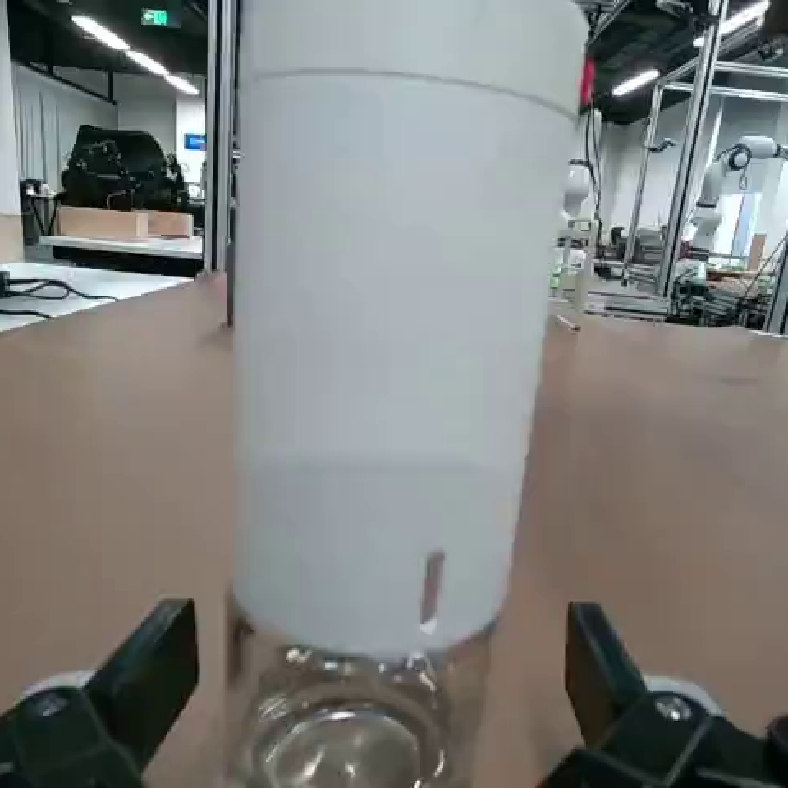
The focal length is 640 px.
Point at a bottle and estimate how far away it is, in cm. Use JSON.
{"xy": [396, 122], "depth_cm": 10.0}
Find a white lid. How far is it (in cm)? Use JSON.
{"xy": [499, 45], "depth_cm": 10.0}
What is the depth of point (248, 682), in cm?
13.7
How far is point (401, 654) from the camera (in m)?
0.13
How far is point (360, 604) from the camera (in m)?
0.12
